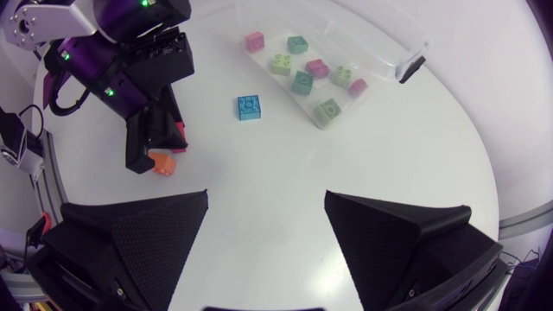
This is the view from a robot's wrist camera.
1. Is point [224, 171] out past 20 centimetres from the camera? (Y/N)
Y
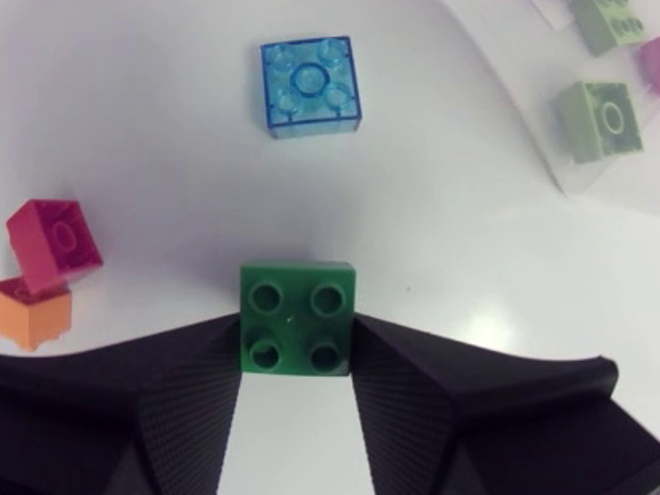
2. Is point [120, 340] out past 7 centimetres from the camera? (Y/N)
Y
